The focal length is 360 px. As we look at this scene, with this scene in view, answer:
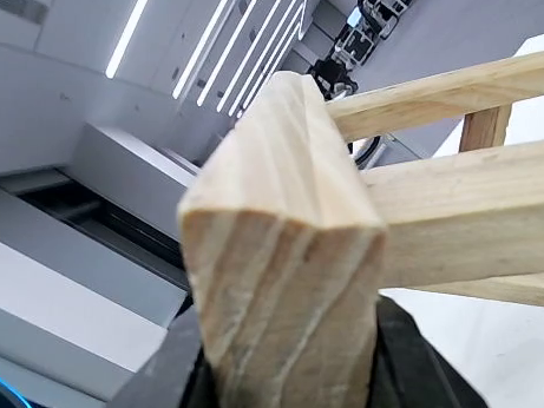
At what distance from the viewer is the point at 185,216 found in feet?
0.19

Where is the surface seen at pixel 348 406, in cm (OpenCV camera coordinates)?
(1.4, 3.8, 6.2)

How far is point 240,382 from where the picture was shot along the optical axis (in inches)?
2.45

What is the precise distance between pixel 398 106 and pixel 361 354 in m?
0.16

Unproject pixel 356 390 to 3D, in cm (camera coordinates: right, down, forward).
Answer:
(1.6, 3.5, 6.2)

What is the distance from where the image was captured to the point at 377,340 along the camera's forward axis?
63mm

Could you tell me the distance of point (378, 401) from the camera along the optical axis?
0.06 m

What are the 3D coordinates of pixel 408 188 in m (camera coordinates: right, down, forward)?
(0.033, -0.004, 0.084)

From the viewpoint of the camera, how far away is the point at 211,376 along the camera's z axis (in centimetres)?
6.3

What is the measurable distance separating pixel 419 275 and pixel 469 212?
0.02m

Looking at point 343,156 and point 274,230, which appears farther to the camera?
point 343,156

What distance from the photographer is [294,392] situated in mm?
62

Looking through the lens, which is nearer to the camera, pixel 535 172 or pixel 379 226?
pixel 379 226

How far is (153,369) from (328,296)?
3.3 centimetres

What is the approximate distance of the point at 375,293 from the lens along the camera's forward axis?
5.8 cm

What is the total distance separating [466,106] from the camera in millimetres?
185

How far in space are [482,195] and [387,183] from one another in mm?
22

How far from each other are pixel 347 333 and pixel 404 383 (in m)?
0.01

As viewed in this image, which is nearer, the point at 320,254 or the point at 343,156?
the point at 320,254

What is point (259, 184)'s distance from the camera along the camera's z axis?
0.07m

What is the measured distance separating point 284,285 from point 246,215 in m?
0.01
